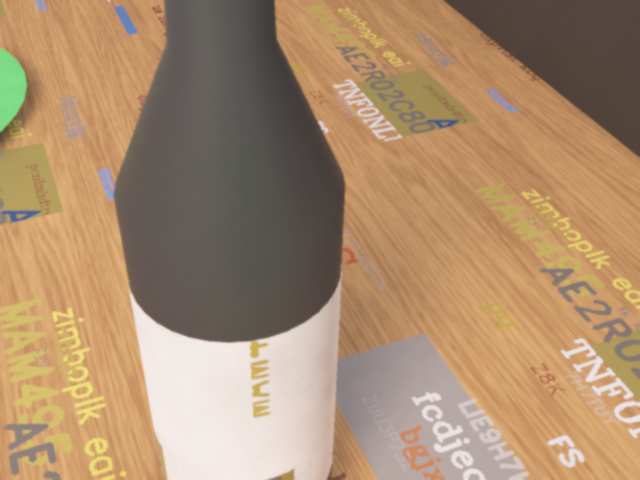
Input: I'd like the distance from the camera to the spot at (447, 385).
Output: 44.8 centimeters.
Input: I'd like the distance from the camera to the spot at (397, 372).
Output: 45.5 centimeters.
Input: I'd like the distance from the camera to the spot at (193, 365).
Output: 27.6 centimeters.
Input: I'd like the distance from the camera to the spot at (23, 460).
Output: 40.6 centimeters.
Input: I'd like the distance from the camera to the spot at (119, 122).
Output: 64.6 centimeters.
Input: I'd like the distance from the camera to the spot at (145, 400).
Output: 43.6 centimeters.
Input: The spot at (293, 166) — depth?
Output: 24.4 centimeters.
